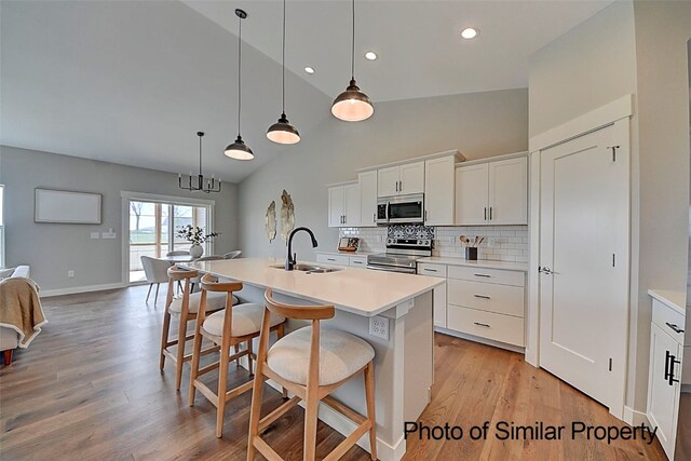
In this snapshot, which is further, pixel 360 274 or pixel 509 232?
pixel 509 232

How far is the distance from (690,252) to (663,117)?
4.66 ft

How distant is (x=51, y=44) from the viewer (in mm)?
2938

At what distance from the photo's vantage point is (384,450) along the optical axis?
142cm

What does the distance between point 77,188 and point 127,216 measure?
91 centimetres

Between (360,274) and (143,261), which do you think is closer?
(360,274)

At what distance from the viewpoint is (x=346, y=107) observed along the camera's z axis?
1988mm

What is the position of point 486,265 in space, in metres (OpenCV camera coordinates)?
(1.53, 0.37, 2.89)

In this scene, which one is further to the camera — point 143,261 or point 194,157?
point 194,157

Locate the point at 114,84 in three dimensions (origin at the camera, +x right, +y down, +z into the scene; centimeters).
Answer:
(-310, -196, 359)

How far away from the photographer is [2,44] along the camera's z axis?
9.27ft

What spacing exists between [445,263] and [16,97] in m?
5.87

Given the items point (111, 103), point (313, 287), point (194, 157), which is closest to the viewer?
point (313, 287)

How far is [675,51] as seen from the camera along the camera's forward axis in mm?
1670

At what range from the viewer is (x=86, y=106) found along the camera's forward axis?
385 centimetres

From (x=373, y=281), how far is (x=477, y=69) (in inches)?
107

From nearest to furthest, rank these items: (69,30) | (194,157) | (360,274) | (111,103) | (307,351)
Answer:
1. (307,351)
2. (360,274)
3. (69,30)
4. (111,103)
5. (194,157)

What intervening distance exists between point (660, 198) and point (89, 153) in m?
7.64

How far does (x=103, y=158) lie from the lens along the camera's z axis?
17.1 feet

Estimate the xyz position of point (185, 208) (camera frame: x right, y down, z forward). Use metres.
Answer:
(-4.02, -0.54, 6.70)

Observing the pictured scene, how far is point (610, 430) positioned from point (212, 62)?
528 cm

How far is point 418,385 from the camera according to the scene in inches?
68.7

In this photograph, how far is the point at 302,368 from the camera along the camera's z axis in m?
1.22
